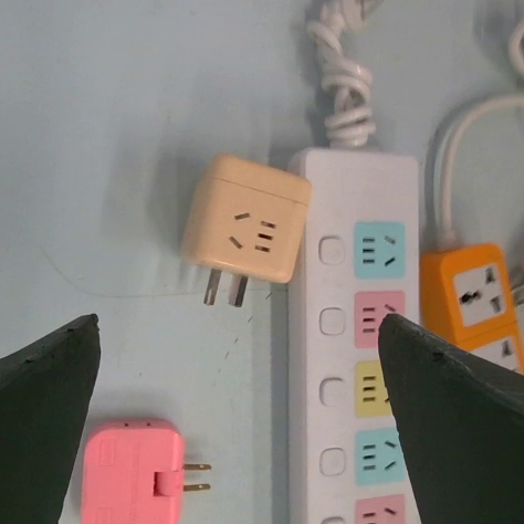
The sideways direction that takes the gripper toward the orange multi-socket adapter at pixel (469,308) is right.
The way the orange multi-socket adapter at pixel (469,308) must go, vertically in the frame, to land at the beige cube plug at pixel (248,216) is up.
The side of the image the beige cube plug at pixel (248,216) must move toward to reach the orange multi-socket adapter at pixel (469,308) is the right.
